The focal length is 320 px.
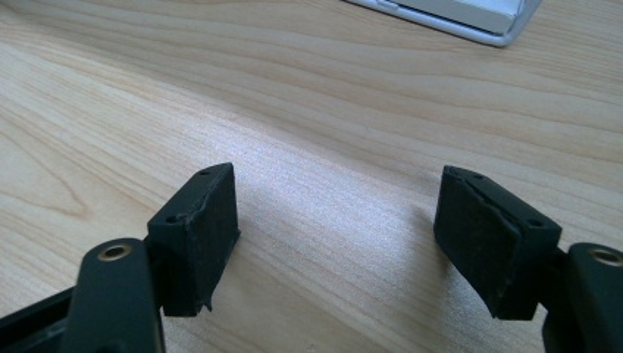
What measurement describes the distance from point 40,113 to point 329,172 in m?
0.12

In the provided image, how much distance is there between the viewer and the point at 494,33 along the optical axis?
5.66 inches

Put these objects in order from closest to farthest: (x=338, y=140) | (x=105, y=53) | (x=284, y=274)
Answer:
(x=284, y=274)
(x=338, y=140)
(x=105, y=53)

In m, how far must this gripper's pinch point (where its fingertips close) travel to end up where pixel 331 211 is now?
0.007

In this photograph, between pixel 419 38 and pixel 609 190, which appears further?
pixel 419 38

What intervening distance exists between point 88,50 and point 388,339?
171 mm

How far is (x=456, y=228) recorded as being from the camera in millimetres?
81

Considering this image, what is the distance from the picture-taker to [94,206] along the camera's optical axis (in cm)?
10.9

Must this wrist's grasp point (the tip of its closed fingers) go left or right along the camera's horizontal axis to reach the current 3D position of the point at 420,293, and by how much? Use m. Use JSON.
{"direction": "right", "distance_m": 0.024}

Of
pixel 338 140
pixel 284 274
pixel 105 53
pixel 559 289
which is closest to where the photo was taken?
pixel 559 289

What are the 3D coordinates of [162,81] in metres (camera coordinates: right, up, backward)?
(-0.064, 0.041, -0.136)

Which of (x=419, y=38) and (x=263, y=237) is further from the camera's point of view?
(x=419, y=38)

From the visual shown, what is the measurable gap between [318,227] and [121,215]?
6.7 cm

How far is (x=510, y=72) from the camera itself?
140mm

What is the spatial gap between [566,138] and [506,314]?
3.63 inches

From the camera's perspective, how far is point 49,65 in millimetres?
141

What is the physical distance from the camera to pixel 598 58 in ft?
0.47

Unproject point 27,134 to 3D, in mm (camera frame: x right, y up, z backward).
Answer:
(-110, 16, -123)

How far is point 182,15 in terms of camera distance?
15.8cm

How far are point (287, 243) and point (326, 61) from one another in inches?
3.33

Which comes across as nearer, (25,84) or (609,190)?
(609,190)

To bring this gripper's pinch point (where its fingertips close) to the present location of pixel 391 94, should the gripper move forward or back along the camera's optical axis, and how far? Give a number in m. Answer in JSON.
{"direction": "forward", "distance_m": 0.021}

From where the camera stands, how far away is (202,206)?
6.9 centimetres

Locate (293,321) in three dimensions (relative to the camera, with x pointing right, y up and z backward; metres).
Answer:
(-0.005, -0.042, -0.092)

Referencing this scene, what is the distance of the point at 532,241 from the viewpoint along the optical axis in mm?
61

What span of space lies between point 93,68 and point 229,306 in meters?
0.12

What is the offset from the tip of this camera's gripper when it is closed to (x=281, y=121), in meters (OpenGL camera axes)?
(-0.021, 0.028, -0.014)
